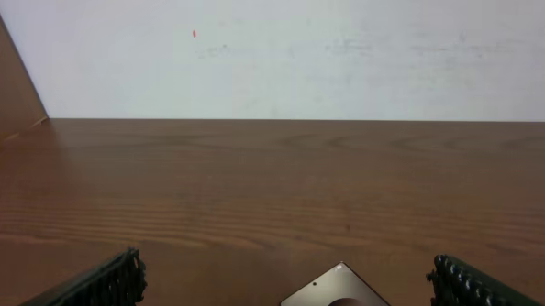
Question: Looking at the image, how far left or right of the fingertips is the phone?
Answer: 38 millimetres to the right

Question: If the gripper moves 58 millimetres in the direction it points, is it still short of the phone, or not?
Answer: yes

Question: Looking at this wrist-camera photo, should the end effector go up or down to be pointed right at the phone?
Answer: down

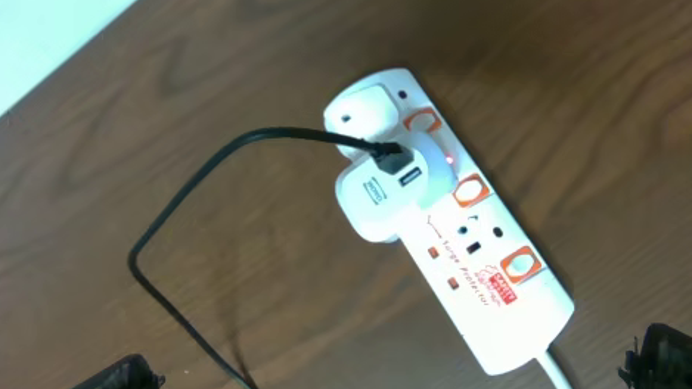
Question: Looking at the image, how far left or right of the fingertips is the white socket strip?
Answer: 69 millimetres to the right

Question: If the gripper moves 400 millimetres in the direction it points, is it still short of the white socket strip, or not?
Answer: no

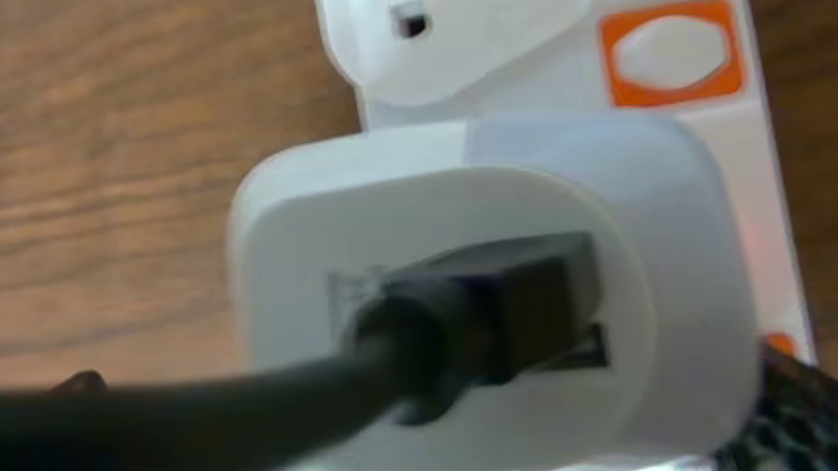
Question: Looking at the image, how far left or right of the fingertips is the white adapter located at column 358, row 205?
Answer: 3 millimetres to the left

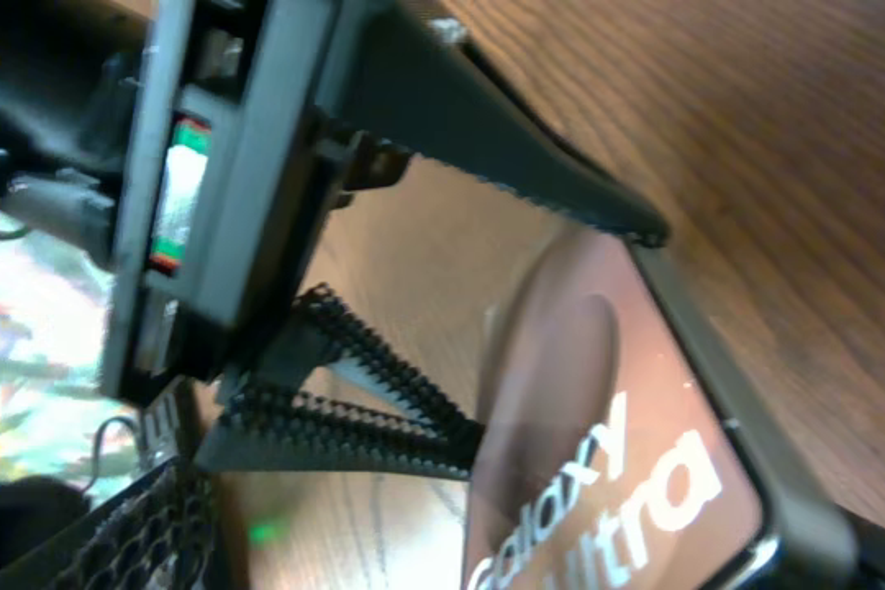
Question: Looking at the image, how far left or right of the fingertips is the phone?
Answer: 30 millimetres to the right

